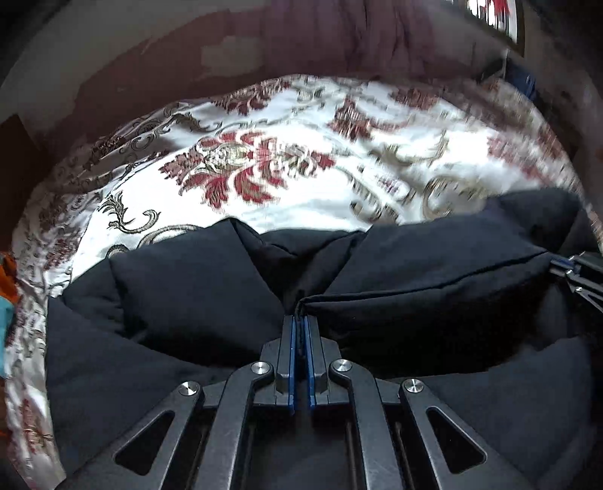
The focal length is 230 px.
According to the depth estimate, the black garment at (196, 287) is 10.4 cm from the camera.
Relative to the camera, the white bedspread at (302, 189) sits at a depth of 21.4 cm.
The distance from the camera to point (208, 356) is 9.1 cm.
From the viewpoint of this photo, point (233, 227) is 13.7 cm away.
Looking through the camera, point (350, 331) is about 9.9 cm away.
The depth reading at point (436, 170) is 23.9 cm.
